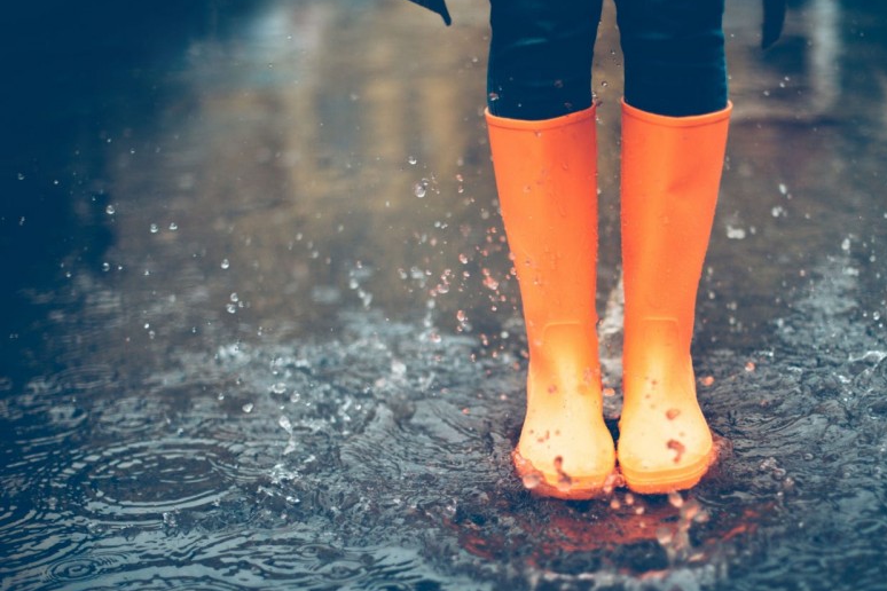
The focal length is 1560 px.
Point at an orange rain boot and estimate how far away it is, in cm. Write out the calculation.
Position in the image: (666, 290)
Edge pixels: (659, 489), (669, 118)
Span in pixels = √((669 - 659)² + (489 - 118)²) = 371 px
True span ≈ 35.0 cm
Distance from the camera = focal length × true span / span in pixels = 1560 × 35.0 / 371 = 147.2 cm
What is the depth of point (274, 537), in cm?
141.8
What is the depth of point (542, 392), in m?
1.514
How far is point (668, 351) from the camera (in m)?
1.498
